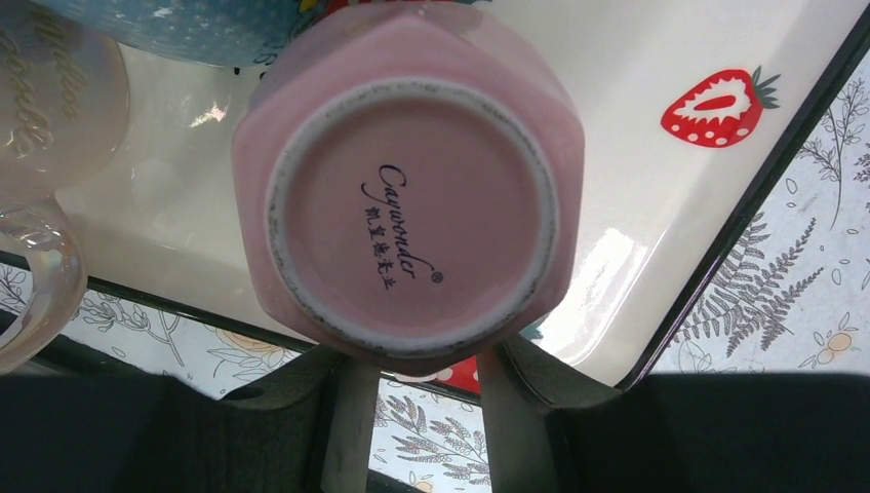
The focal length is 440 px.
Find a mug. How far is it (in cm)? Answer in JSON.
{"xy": [408, 169], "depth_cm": 6.9}
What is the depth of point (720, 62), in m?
0.17
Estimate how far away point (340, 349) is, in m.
0.09
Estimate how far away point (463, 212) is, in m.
0.07
